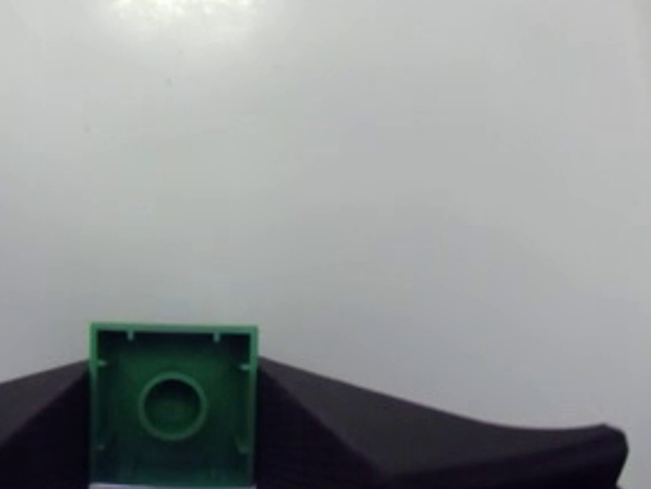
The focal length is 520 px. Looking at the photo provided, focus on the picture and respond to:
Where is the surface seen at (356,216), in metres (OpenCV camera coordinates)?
(0.009, -0.008, 0.153)

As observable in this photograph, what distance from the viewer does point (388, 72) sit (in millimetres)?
164

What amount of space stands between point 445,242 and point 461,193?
0.057ft

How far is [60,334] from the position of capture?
0.12 metres

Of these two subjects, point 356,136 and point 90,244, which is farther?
point 356,136

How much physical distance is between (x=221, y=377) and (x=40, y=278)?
0.200ft

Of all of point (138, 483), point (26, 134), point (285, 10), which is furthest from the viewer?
point (285, 10)

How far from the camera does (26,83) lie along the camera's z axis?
0.13 meters

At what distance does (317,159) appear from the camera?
0.496 feet

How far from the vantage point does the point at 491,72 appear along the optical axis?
0.585 ft

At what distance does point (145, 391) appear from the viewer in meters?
0.09

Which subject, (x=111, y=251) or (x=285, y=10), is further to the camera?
(x=285, y=10)

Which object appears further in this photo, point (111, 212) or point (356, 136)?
point (356, 136)

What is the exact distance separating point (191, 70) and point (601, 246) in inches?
6.41

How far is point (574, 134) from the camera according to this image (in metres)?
0.19

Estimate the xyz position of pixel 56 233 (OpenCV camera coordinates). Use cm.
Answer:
(-7.1, -0.3, 12.5)

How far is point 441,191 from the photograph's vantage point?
6.42 inches

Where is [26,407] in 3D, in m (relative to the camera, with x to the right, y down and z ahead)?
(-0.040, 0.023, 0.060)

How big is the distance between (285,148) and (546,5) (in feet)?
0.47

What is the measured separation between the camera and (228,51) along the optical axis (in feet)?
0.49

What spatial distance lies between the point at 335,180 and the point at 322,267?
26 millimetres

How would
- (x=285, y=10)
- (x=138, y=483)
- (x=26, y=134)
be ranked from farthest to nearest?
(x=285, y=10) → (x=26, y=134) → (x=138, y=483)

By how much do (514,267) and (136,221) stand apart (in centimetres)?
12.2
